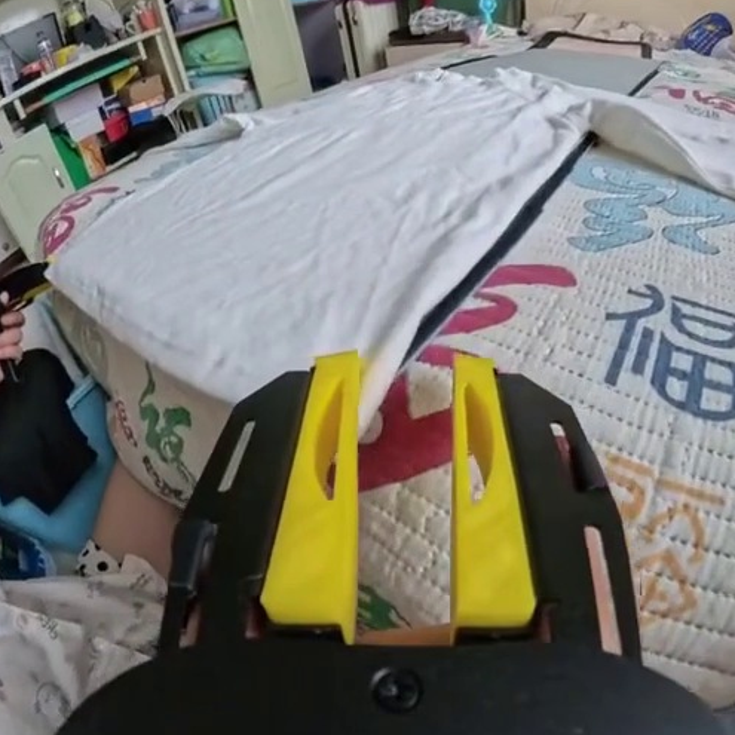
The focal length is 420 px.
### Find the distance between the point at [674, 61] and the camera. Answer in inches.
I'd estimate 47.8 inches.

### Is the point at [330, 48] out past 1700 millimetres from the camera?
Yes

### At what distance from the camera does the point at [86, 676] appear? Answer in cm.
I'd say 34.9 centimetres.

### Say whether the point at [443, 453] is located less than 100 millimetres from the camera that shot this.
No

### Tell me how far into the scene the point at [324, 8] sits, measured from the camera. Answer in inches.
It's about 124.2 inches away.

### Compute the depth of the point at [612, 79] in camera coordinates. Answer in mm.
That's 849 millimetres.

